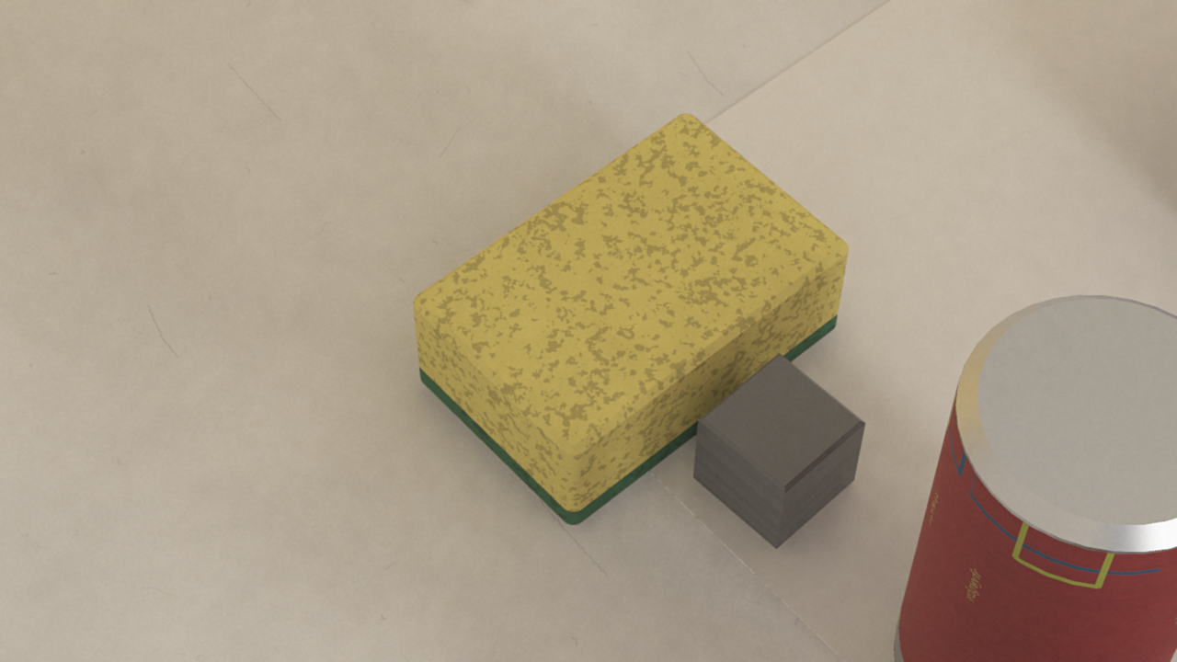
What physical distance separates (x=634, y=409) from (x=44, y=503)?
0.164 m

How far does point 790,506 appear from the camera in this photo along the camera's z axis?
1.904 ft

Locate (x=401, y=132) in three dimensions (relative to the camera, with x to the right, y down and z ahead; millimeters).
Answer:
(-57, -60, 680)

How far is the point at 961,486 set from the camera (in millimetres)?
483

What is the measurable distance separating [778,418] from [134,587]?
0.576 feet

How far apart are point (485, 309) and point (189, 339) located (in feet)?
0.314

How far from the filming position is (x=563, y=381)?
0.580 m

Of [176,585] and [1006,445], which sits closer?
[1006,445]

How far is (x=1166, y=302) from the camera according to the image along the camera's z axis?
64.4 centimetres

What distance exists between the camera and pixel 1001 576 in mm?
486

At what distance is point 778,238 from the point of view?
0.608 metres

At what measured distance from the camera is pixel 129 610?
1.918 feet

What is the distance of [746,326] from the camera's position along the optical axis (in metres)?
0.593

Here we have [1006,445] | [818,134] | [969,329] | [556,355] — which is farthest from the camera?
[818,134]

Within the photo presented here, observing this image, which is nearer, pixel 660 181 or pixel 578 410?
pixel 578 410

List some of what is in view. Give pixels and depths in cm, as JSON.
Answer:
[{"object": "sponge", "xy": [627, 313], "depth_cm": 59.3}]

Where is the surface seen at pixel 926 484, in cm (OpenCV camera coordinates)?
(9.2, 4.2, 60.8)

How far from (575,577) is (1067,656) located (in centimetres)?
14.4
